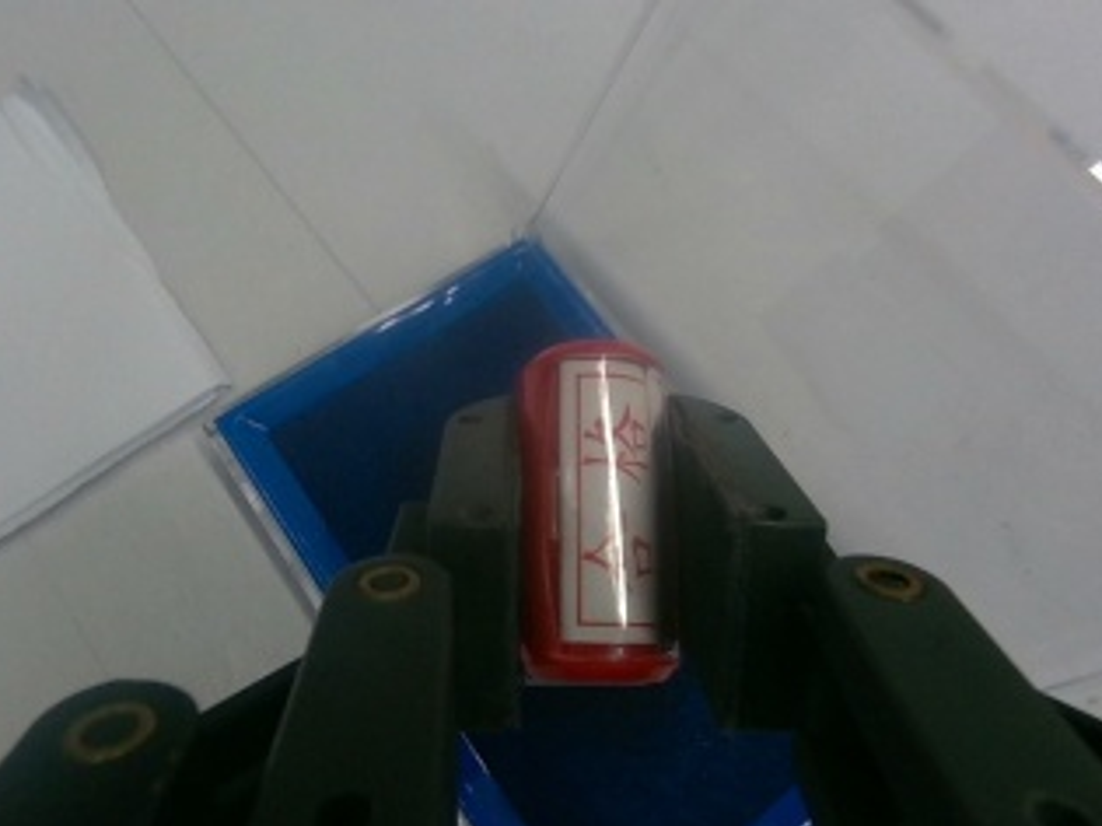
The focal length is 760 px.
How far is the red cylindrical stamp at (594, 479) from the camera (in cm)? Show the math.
Physical size ≈ 4.2 cm
Endpoints: (589, 341), (602, 680)
Size in pixels = √((602 − 589)² + (680 − 341)²) = 339 px
Depth = focal length × physical size / size in pixels = 760 × 4.2 / 339 = 9.4 cm
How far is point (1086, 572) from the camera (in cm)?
17.8
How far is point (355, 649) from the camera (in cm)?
6.1
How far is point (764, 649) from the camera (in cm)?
7.5
